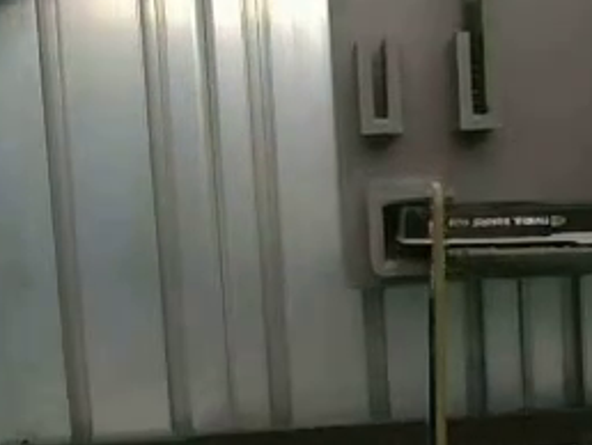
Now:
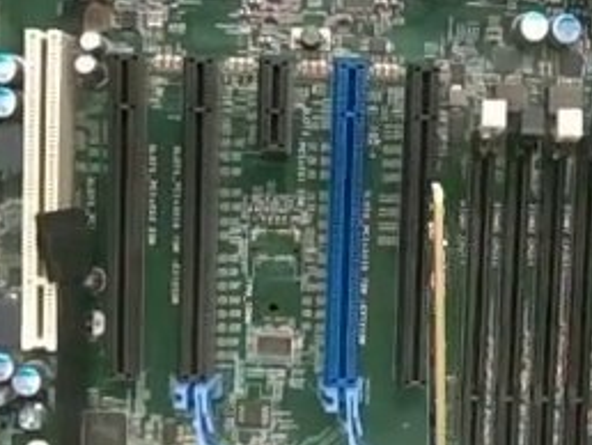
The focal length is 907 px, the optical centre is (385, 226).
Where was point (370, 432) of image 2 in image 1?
out of view
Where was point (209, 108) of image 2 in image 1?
out of view
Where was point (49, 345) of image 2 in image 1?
out of view
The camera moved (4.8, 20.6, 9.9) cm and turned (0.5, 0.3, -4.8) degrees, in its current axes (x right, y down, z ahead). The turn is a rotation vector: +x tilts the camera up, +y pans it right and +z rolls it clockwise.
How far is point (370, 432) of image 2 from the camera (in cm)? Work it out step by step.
Same point in image 1: out of view, so can't triangulate
Depth ≈ 26.3 cm
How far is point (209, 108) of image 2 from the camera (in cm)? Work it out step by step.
Same point in image 1: out of view, so can't triangulate
Depth ≈ 25.0 cm
